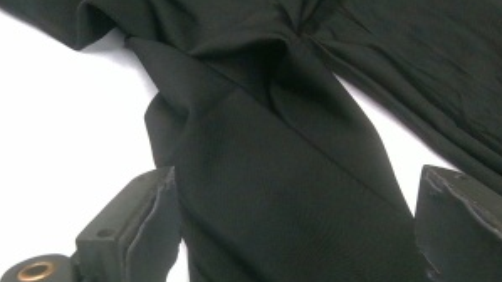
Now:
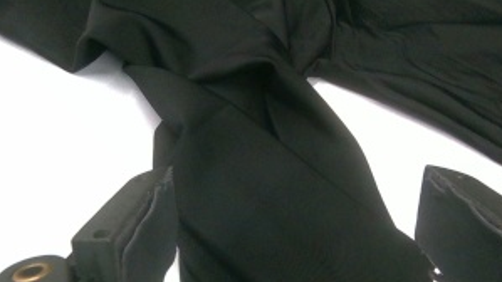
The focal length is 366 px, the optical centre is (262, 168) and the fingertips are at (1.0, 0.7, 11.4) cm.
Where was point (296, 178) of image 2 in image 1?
[312, 168]
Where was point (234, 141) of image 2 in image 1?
[246, 126]
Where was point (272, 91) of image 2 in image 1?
[281, 71]
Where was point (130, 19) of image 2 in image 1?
out of view
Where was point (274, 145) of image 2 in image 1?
[287, 132]
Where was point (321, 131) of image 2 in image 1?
[335, 116]
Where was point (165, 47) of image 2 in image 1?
[168, 19]
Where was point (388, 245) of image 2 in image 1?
[409, 238]
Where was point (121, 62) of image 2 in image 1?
[124, 35]
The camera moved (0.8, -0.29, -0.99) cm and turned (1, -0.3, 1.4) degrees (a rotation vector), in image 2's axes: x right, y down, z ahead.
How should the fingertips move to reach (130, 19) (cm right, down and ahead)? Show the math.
Match in image 1: out of view, so can't triangulate
Depth by eye: about 20.0 cm
Right of the camera = (x - centre x) * depth / focal length = (130 - 262) * 20.0 / 366 = -7.2 cm
Down from the camera = (y - centre y) * depth / focal length = (19 - 168) * 20.0 / 366 = -8.1 cm
From the fingertips = (right, down, depth) - fingertips = (-7.2, -8.1, 20.0) - (1.0, 0.7, 11.4) = (-8.2, -8.8, 8.6) cm
Would closing now pinch that exact spot? no
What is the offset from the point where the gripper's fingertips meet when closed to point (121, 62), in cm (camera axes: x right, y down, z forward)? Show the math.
Match in image 1: (124, 35)
Lens distortion: small, but the shift is too small to rely on once the turn is undone
Depth by eye: about 20.4 cm
Right of the camera = (x - centre x) * depth / focal length = (121 - 262) * 20.4 / 366 = -7.9 cm
Down from the camera = (y - centre y) * depth / focal length = (62 - 168) * 20.4 / 366 = -5.9 cm
From the fingertips = (right, down, depth) - fingertips = (-7.9, -5.9, 20.4) - (1.0, 0.7, 11.4) = (-8.9, -6.6, 9.0) cm
Would closing now pinch that exact spot? no
